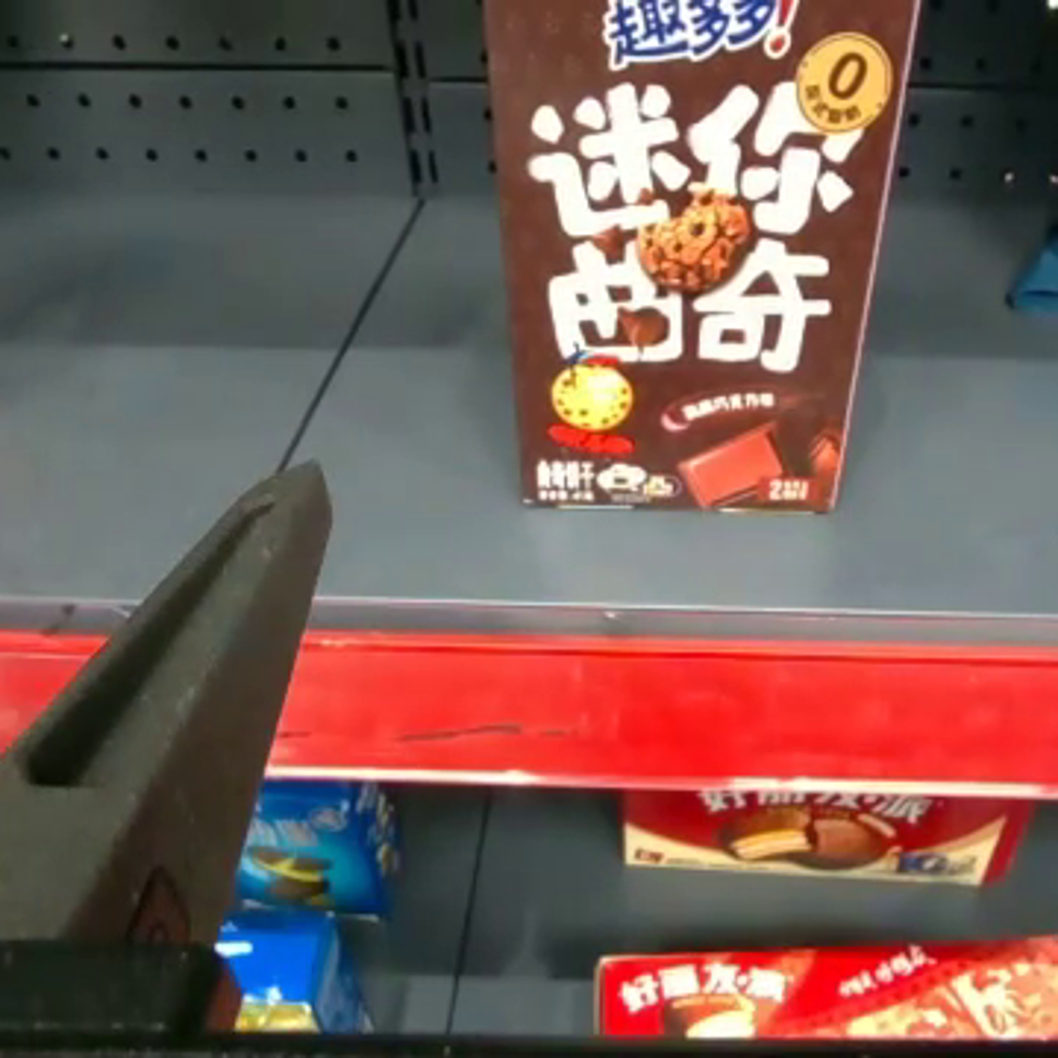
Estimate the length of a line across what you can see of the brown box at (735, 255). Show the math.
Actual span ≈ 9.6 cm
Edges: (506, 255), (874, 255)
Span in the image = 874 - 506 = 368 px
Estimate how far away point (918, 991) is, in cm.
48.8
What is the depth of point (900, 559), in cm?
27.4
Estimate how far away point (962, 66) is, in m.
0.453
